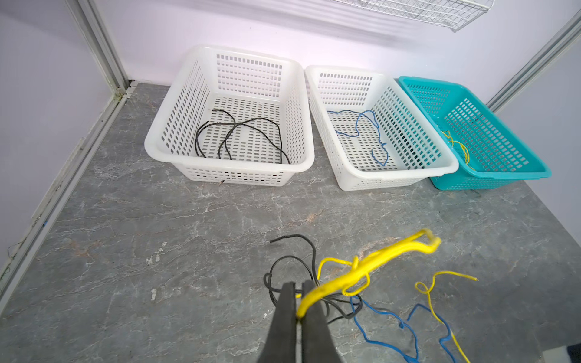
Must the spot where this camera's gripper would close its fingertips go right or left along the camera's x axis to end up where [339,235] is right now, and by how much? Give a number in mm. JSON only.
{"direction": "right", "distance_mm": 88}

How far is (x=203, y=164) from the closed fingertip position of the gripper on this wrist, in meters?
0.256

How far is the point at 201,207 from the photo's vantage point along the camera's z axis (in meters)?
0.374

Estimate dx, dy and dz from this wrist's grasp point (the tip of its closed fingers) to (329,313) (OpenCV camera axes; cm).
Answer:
(5.7, 14.6, 22.5)

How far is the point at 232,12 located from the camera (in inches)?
18.54

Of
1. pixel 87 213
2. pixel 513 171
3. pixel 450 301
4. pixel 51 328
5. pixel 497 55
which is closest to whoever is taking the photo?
pixel 51 328

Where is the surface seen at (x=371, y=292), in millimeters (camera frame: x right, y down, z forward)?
(131, 181, 347)

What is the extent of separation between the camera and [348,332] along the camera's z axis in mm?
309

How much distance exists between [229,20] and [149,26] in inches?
7.27

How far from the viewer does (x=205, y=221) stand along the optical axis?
0.362 metres

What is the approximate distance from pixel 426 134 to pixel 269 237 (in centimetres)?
42.1

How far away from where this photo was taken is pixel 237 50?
20.21 inches

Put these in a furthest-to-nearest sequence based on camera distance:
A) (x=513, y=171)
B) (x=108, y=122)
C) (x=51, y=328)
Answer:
(x=513, y=171), (x=108, y=122), (x=51, y=328)

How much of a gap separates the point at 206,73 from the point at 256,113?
0.491 feet

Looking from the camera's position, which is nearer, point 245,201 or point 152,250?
point 152,250

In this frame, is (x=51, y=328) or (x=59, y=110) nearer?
(x=51, y=328)

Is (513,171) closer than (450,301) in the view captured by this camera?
No

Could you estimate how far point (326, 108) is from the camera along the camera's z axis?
0.608m

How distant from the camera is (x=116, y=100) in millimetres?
530

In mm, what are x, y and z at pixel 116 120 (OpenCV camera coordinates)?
(-390, -119, 447)

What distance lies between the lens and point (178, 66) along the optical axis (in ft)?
1.770

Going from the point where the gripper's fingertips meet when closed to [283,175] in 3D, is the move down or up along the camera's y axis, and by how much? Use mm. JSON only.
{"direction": "up", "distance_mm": 56}

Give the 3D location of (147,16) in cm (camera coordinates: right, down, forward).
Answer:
(-32.8, -34.1, 45.7)

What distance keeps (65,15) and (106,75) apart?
4.92 inches

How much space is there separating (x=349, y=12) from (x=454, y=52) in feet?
1.165

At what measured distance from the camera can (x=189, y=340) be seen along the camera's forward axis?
0.270m

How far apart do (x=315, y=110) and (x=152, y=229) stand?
418mm
